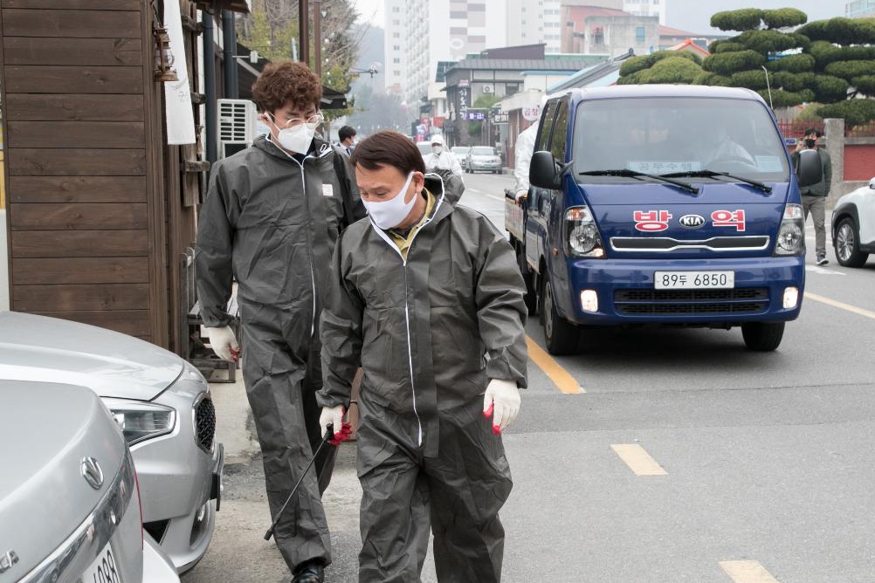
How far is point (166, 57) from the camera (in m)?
7.66
